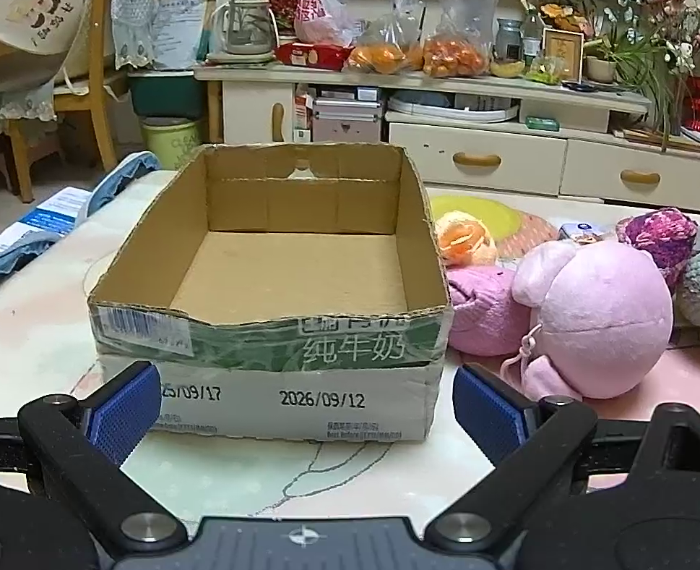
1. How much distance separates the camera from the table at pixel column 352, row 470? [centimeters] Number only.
28.4
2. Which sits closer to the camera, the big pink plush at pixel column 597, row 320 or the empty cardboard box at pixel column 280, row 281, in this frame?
big pink plush
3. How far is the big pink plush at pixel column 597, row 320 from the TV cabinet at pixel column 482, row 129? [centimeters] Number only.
111.5
